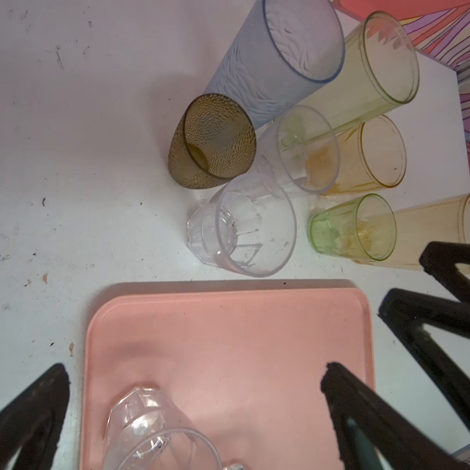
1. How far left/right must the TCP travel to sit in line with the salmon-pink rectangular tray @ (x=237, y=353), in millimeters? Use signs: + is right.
49
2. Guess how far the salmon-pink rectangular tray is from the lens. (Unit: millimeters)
299
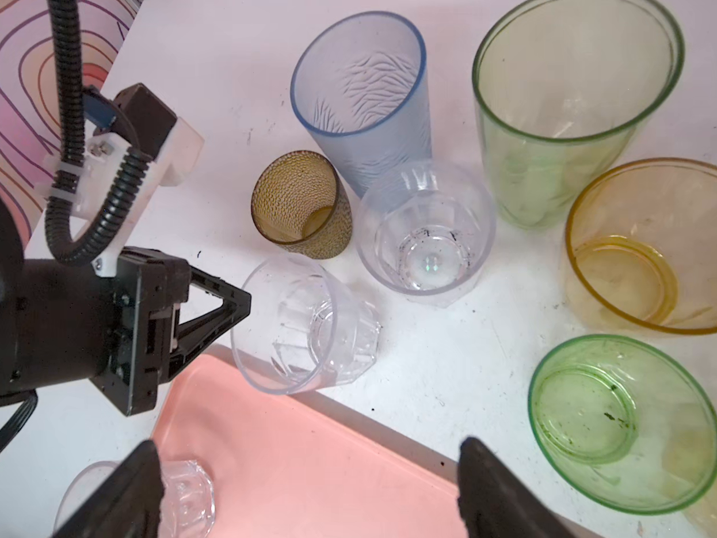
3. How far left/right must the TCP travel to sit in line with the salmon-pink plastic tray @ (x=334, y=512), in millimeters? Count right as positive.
26
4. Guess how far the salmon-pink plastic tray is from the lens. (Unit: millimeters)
286
